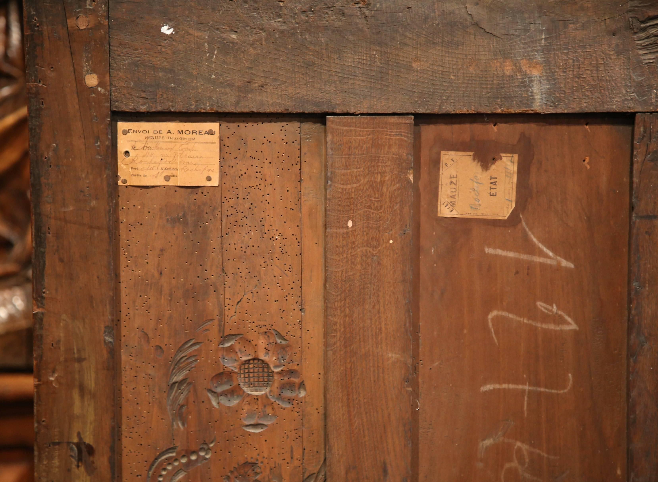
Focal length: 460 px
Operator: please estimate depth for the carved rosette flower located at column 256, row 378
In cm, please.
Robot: 48.7 centimeters.
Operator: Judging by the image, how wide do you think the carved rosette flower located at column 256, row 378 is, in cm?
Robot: 10.4 centimeters.
